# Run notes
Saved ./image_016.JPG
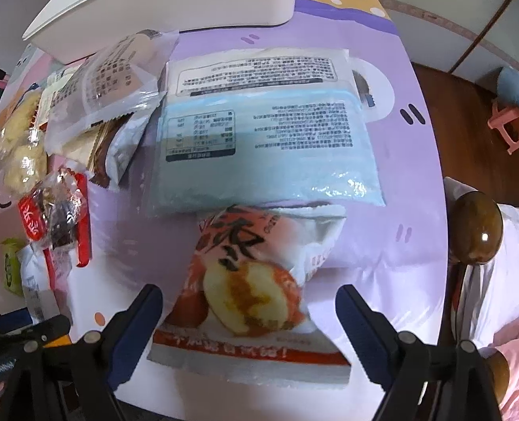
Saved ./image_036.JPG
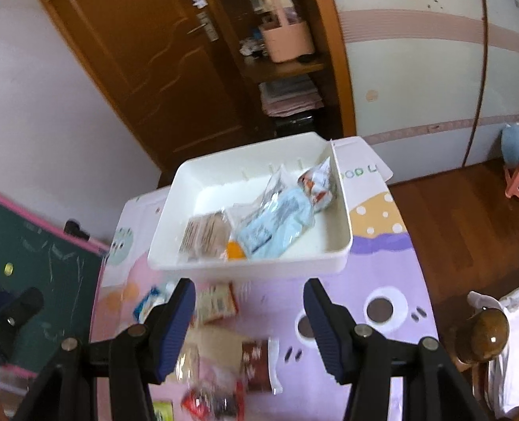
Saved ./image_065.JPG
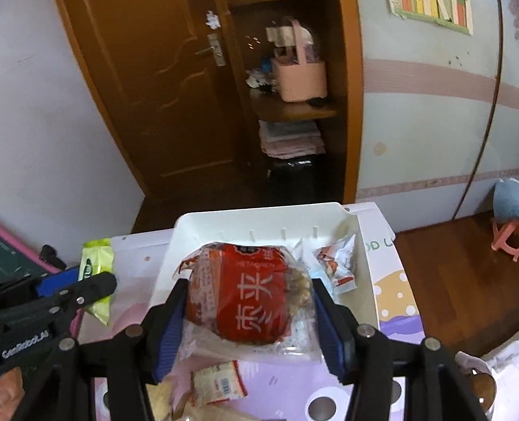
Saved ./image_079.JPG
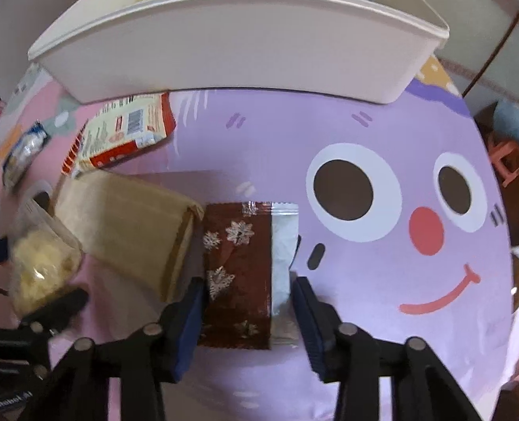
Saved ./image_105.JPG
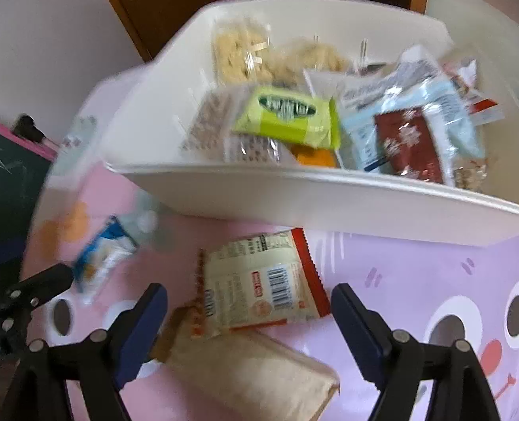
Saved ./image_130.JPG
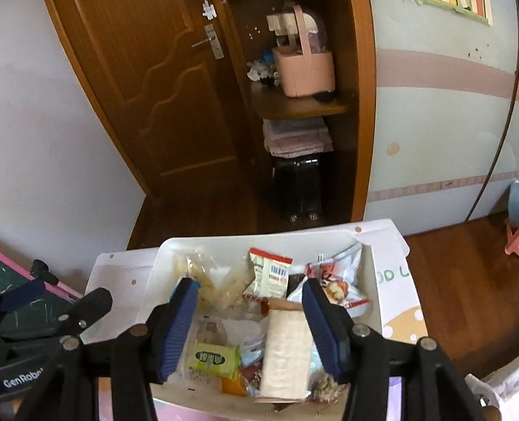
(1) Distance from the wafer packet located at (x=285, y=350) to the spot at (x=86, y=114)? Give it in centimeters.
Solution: About 148.0 cm
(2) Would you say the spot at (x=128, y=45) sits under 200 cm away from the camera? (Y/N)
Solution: Y
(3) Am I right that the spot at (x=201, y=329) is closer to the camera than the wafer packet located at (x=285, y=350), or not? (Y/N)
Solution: N
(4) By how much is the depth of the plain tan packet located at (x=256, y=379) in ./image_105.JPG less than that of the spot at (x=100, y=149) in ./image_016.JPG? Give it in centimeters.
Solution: 2.5 cm
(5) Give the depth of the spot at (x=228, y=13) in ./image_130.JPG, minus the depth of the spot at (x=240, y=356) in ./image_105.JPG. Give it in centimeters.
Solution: 70.6 cm
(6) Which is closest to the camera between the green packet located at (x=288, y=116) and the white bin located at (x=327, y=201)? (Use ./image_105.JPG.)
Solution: The white bin
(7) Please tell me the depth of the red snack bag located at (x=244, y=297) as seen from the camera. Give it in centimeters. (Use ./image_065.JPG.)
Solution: About 9.2 cm
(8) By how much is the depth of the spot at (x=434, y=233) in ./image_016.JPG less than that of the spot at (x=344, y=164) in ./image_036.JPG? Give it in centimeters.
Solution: 32.7 cm
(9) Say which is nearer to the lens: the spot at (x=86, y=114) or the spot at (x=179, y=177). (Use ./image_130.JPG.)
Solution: The spot at (x=86, y=114)
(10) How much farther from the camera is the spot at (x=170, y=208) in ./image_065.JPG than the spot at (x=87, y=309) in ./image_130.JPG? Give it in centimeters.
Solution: 151.1 cm
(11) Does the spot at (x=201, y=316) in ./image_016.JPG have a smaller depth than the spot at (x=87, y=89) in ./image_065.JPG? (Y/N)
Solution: Y
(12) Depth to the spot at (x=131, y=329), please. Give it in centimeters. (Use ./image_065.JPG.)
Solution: About 6.9 cm
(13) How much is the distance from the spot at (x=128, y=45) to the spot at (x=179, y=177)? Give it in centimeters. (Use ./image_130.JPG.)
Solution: About 92.5 cm
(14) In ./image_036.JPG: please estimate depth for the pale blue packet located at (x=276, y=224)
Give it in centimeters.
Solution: About 37.6 cm
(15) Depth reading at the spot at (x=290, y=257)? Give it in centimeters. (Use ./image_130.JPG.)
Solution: About 37.1 cm
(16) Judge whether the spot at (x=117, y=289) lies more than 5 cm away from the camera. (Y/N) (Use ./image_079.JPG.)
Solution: Y
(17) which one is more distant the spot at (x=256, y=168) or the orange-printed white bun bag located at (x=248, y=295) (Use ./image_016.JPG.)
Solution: The spot at (x=256, y=168)
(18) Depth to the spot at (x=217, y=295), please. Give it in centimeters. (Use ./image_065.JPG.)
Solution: About 9.4 cm
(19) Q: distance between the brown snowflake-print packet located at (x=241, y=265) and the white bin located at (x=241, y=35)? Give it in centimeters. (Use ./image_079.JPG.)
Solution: About 13.0 cm
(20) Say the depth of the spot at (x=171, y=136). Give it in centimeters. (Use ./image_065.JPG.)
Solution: About 140.4 cm
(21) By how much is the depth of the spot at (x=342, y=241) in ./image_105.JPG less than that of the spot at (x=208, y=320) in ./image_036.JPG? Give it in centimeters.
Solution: 17.0 cm
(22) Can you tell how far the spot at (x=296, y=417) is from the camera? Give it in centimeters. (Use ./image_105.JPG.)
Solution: About 11.3 cm
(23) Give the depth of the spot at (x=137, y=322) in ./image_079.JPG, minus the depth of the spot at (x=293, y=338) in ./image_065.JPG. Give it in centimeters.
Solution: 3.3 cm
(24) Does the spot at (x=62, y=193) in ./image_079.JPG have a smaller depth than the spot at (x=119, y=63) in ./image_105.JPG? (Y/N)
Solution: Y
